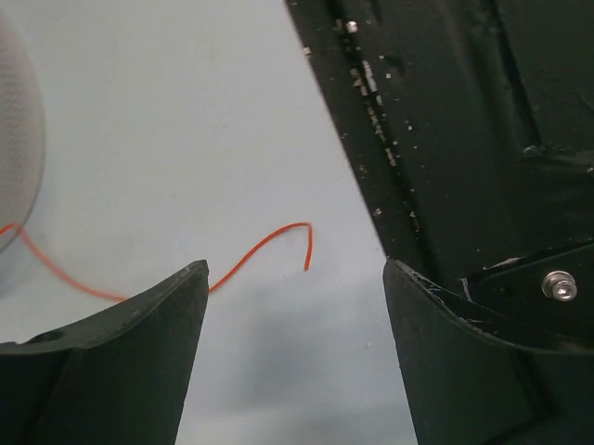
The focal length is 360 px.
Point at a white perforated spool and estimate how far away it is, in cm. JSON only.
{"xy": [21, 111], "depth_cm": 21.5}
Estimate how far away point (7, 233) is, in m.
0.232
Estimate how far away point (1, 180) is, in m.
0.226
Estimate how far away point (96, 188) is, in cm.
21.4
